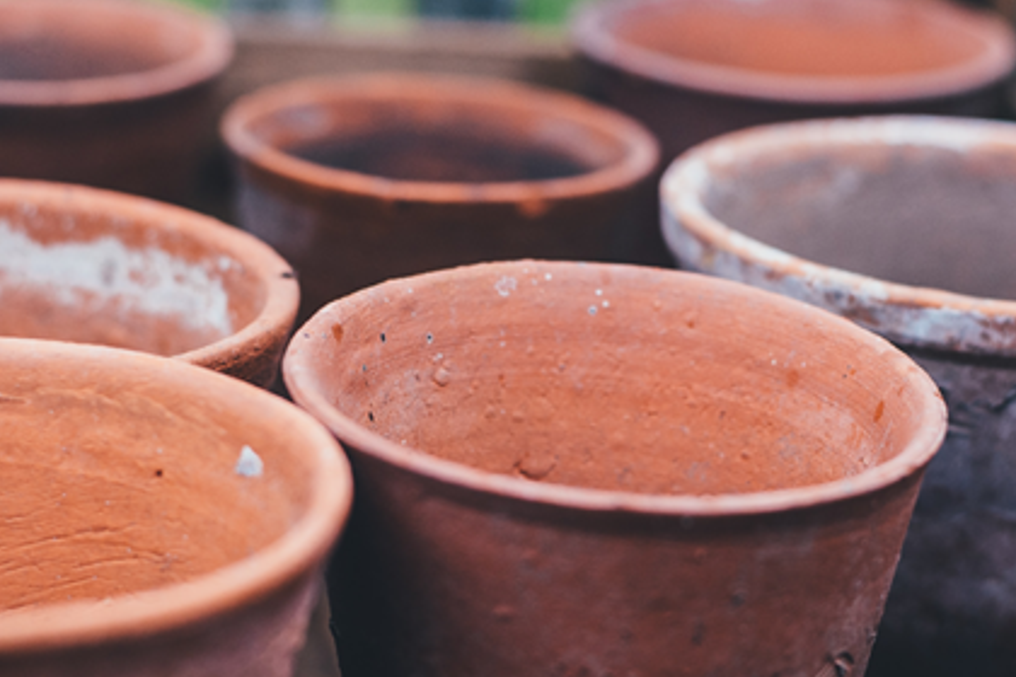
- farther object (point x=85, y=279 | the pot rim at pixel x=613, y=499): Point x=85, y=279.
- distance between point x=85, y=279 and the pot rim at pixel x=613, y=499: 18.1cm.
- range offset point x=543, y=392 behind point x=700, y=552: 9.7cm.
